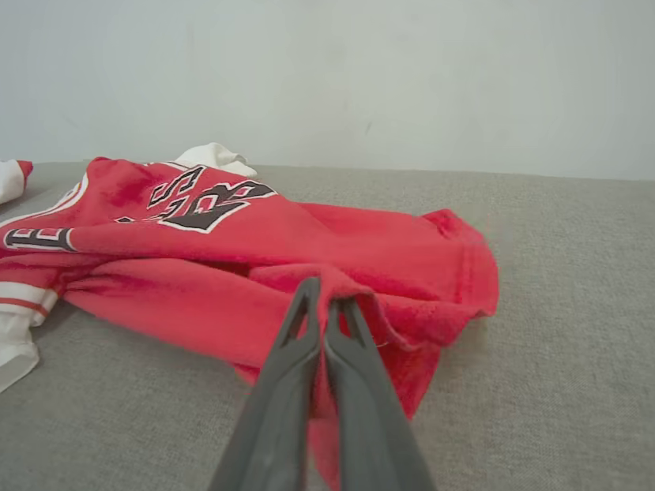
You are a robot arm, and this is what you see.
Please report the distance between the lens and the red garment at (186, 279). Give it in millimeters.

It's 196 mm away.

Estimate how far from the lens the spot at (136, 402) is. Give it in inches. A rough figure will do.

Approximately 8 in.

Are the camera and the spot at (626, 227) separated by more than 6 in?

Yep

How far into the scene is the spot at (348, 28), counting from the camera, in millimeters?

544 mm or so.

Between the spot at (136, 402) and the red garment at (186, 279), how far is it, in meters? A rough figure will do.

Around 0.07 m, point to point.

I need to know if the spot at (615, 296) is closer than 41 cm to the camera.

Yep

